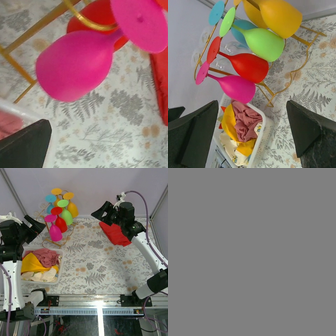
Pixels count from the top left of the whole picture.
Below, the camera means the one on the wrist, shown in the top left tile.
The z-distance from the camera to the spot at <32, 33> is 34.1 cm.
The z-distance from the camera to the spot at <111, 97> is 62.1 cm.
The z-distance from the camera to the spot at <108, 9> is 31.5 cm.
